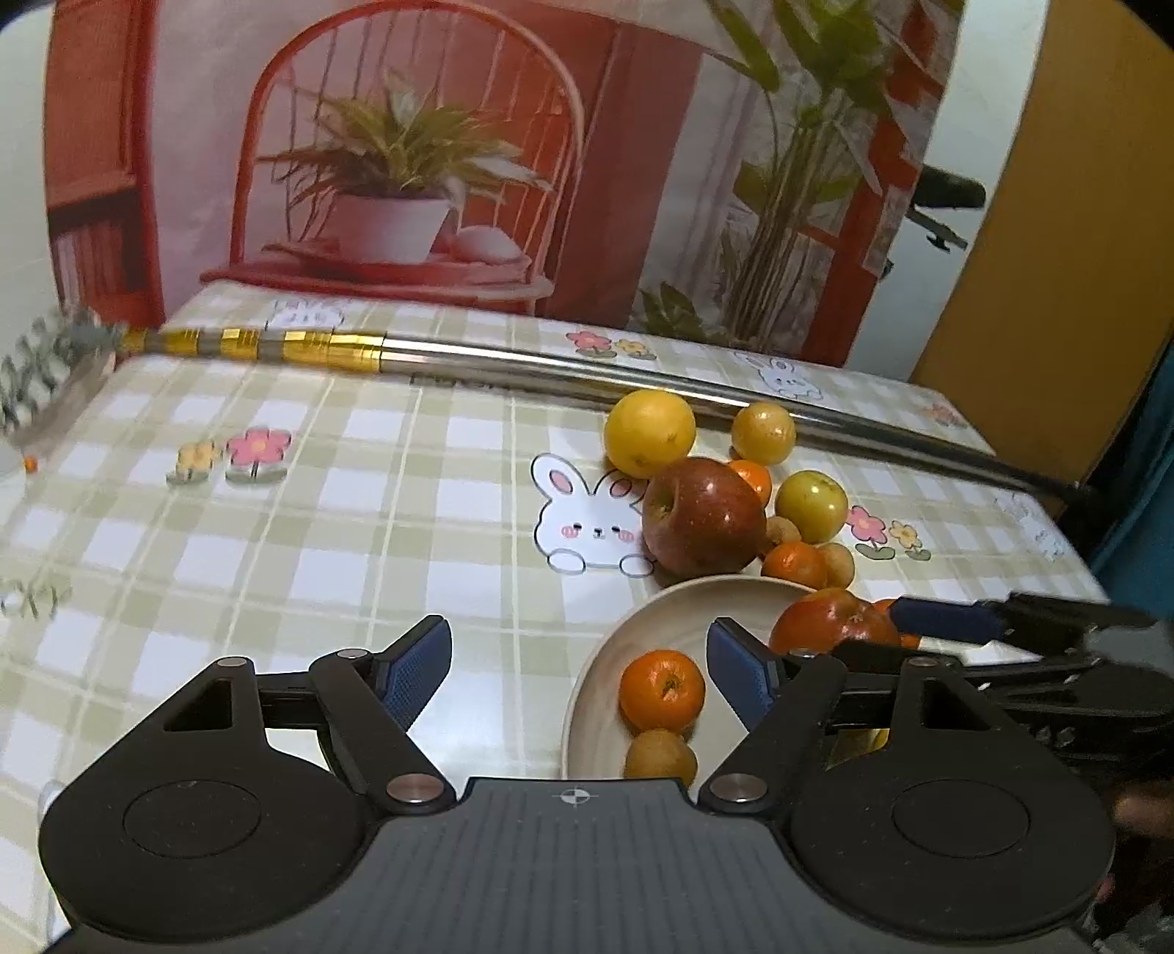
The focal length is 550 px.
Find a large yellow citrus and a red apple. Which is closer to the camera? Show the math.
Large yellow citrus: at (650, 428), depth ≈ 30.8 cm
Red apple: at (703, 514), depth ≈ 24.9 cm
Depths: 24.9 < 30.8
Closer: red apple
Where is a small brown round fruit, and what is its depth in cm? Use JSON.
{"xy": [658, 753], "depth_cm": 17.9}
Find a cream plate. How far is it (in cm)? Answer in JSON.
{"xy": [674, 621], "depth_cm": 23.7}
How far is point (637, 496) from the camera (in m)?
0.322
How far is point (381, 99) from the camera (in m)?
0.452
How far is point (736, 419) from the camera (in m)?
0.366
